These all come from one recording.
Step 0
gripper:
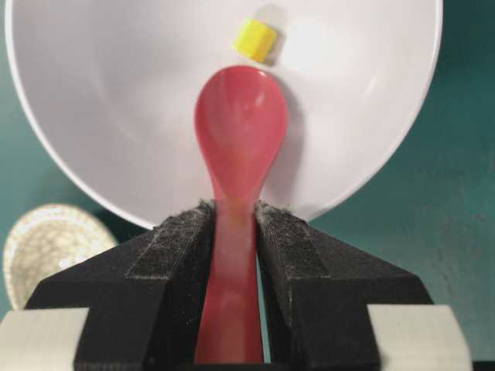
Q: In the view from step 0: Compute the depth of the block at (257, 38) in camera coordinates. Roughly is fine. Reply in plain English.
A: Its depth is about 0.20 metres.
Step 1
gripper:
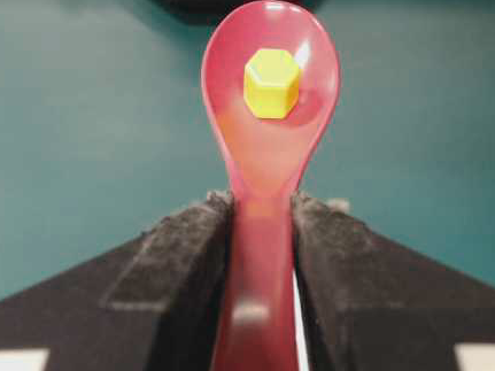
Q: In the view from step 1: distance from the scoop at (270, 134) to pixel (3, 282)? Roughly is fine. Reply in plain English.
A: Straight line: 0.31 metres.
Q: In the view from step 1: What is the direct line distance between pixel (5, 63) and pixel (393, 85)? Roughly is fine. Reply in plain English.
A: 0.31 metres or so.
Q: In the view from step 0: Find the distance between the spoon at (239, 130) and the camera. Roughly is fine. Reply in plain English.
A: Its depth is about 0.19 metres.
